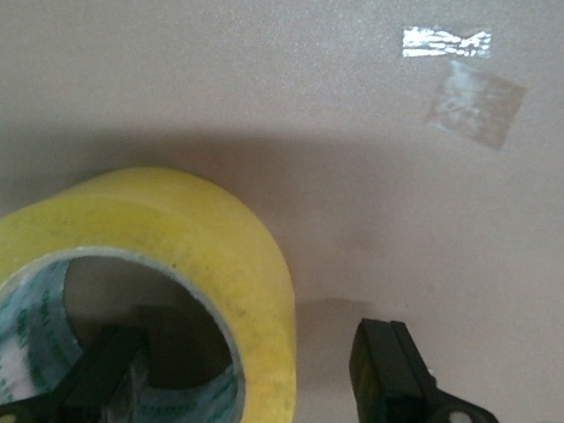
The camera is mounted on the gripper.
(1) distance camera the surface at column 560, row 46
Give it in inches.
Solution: 6.2 inches
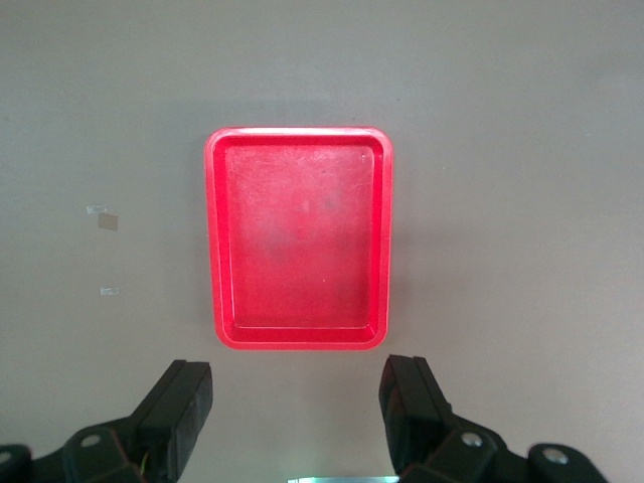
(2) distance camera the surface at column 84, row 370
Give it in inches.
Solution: 25.5 inches
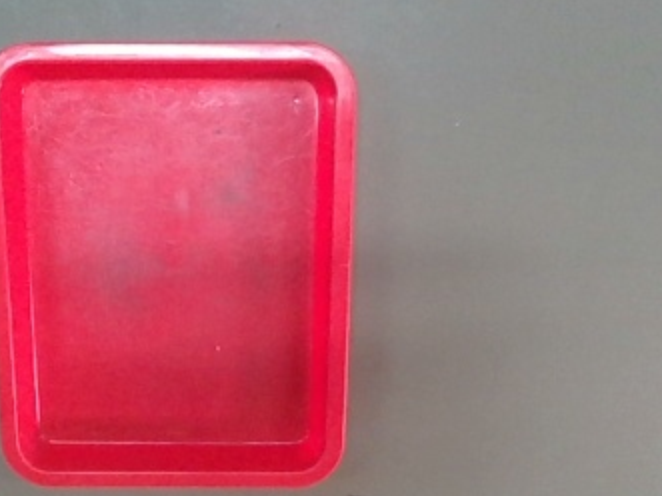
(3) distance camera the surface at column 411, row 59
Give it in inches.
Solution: 22.9 inches
